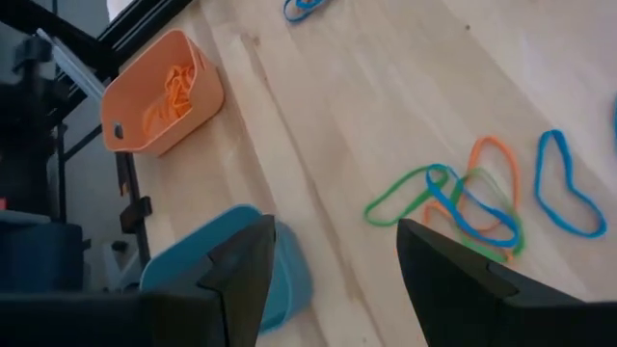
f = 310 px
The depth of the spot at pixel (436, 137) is 263 millimeters.
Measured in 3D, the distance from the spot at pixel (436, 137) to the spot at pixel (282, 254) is 160 millimeters.
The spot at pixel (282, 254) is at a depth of 244 millimeters.
